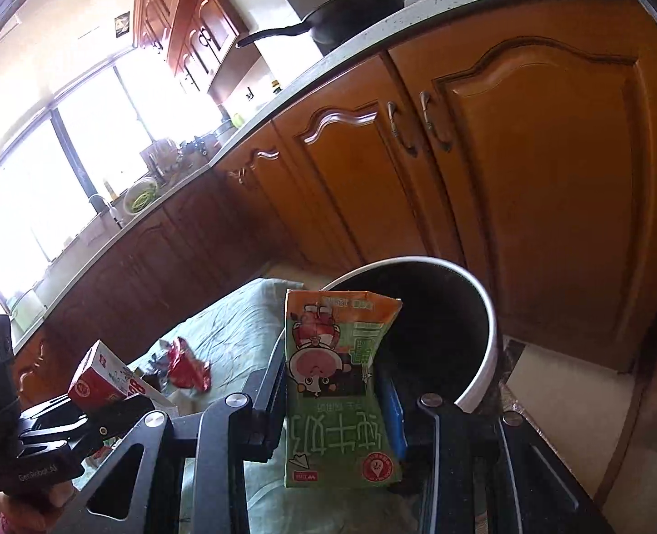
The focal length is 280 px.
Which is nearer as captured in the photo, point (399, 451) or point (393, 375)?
point (399, 451)

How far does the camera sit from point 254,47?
1.107 meters

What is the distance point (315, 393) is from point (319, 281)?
3.818 feet

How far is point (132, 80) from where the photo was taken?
1.500 m

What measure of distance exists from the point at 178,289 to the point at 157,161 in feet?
2.932

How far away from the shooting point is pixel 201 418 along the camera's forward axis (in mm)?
72

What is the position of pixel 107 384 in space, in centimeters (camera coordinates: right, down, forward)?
(-13.2, 6.9, 11.7)

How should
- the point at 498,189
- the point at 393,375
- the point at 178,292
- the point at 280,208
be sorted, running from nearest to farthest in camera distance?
the point at 393,375, the point at 498,189, the point at 280,208, the point at 178,292

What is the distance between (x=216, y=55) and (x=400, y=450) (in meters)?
1.672

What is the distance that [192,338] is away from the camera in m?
0.438

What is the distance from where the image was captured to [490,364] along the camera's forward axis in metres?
0.146

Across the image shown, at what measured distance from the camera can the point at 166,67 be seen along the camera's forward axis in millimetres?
1494

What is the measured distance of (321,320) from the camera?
105 mm

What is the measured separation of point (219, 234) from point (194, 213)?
0.637 ft

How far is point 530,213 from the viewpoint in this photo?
1.203 ft

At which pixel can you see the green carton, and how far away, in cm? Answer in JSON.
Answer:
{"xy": [339, 391], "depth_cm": 9.7}

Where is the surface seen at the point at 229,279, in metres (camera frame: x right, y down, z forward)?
(-0.600, 0.075, 1.622)

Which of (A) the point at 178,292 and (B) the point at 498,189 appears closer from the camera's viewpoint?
(B) the point at 498,189

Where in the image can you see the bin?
[484,327]
